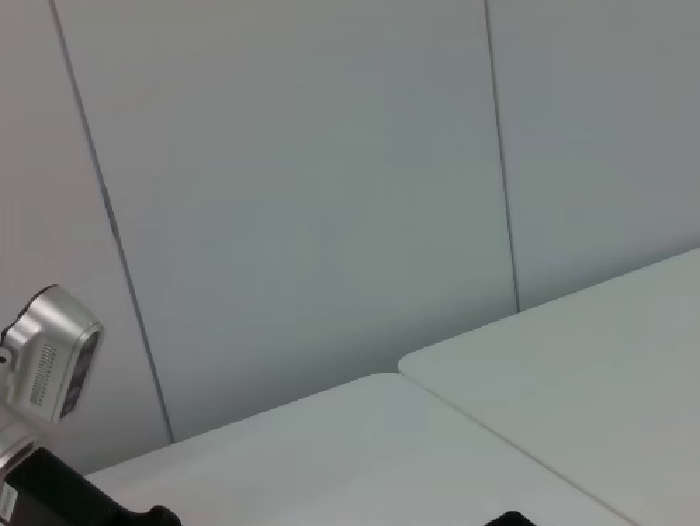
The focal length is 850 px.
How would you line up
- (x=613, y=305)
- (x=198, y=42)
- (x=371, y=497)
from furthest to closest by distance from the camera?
(x=613, y=305), (x=198, y=42), (x=371, y=497)

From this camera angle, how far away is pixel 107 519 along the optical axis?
0.428 meters

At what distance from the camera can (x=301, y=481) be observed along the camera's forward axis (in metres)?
0.651

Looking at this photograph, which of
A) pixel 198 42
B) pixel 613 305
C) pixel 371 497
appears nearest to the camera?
pixel 371 497

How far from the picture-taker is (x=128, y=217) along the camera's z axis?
75.3 centimetres

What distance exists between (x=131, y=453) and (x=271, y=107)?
13.67 inches

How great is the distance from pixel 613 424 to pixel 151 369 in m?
0.416

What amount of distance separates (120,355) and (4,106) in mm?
234

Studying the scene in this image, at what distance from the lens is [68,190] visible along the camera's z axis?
2.396 feet

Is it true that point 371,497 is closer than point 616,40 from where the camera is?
Yes

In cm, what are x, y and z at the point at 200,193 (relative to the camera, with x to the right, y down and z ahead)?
(-13.3, -6.2, 76.7)

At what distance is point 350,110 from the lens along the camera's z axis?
79.1cm

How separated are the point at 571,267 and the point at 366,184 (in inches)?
10.48

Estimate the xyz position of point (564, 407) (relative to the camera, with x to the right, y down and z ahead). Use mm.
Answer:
(175, 118, 686)

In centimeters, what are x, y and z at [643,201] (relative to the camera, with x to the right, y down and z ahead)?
(32.5, -6.8, 93.4)

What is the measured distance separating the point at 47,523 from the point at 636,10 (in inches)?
28.57

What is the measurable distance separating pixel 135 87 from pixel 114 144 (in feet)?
0.165

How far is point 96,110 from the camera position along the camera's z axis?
2.362 ft

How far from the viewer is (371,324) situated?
0.863 metres

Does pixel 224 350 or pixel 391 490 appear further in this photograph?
pixel 224 350

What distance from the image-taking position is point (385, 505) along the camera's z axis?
59.9cm

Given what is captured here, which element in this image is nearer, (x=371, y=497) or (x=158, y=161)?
(x=371, y=497)

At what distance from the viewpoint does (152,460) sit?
0.726 m
